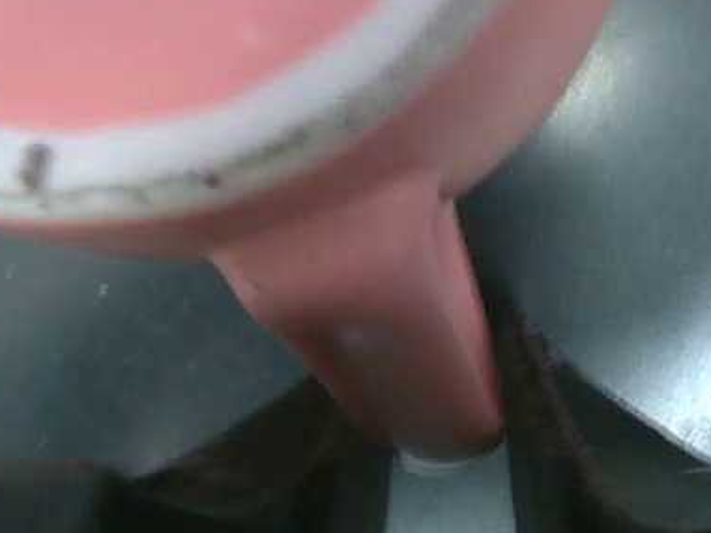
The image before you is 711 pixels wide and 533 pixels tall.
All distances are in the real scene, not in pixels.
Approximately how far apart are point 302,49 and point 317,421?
5.0 centimetres

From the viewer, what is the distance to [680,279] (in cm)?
14.5

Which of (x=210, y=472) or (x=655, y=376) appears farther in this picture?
(x=655, y=376)

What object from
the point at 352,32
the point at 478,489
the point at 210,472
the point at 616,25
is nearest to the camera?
the point at 352,32

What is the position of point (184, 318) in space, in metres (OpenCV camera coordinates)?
(-0.032, 0.010, 0.158)

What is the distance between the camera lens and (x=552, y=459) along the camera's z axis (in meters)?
0.083

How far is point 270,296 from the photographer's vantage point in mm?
73

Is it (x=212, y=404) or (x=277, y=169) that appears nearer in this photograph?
(x=277, y=169)

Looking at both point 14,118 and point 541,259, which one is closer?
point 14,118

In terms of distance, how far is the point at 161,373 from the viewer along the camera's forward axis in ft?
0.528

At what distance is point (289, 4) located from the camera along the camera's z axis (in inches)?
2.18

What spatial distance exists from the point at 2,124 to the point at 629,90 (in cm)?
11.0

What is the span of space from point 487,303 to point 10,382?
0.306 ft

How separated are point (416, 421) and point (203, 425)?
69 mm

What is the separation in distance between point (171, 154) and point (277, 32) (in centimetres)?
1.1

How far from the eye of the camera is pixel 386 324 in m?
0.080

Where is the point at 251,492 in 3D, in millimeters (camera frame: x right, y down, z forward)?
(-9, 20, 75)

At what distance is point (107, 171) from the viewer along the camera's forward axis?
58 mm

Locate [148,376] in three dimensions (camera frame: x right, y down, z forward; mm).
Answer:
(-39, 21, 162)

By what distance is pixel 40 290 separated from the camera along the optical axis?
0.161 metres

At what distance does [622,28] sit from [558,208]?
0.110 feet

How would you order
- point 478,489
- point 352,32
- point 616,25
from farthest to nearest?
point 478,489
point 616,25
point 352,32

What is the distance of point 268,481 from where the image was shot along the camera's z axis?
78 mm
